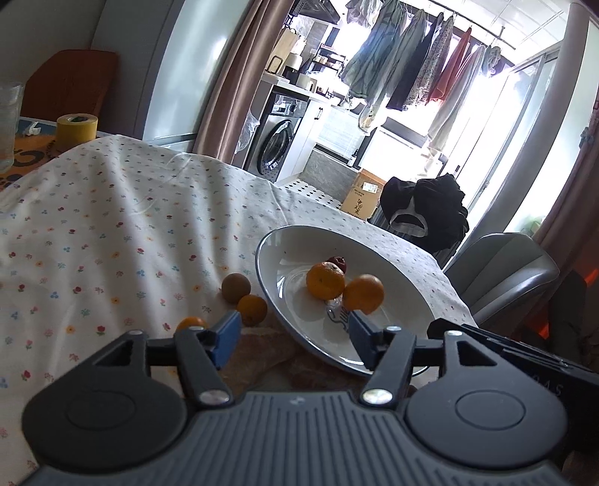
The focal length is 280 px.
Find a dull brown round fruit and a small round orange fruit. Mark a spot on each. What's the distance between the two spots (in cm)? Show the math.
Dull brown round fruit: at (236, 286), depth ~ 23.4 cm
Small round orange fruit: at (365, 292), depth ~ 24.6 cm
Gap across the image ~ 11.5 cm
Depth gap = 24.6 - 23.4 = 1.2 cm
Total distance = sqrt(gap across the image**2 + depth gap**2) = sqrt(11.5**2 + 1.2**2) = 11.6 cm
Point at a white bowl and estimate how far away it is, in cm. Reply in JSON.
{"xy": [285, 254], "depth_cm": 29.4}
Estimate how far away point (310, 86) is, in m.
1.801
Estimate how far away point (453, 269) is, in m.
1.060
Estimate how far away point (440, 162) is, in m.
2.333
